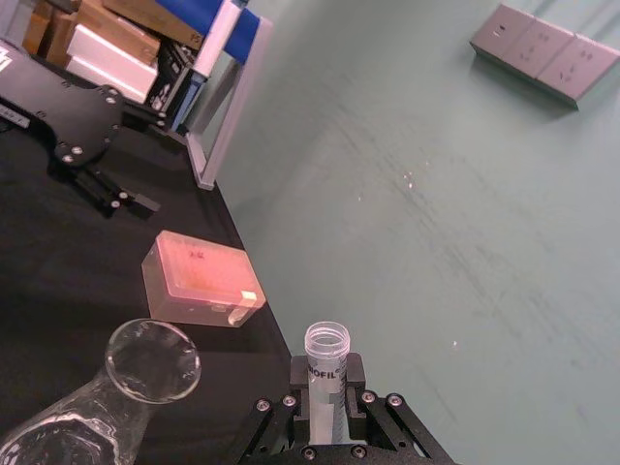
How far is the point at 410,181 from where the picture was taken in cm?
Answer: 82.1 cm.
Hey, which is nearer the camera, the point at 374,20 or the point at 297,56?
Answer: The point at 374,20.
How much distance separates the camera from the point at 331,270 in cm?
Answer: 91.5 cm.
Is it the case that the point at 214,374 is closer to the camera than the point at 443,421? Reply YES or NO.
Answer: YES.
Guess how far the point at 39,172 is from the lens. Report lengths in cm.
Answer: 43.1 cm.
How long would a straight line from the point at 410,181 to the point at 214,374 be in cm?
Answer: 59.4 cm.
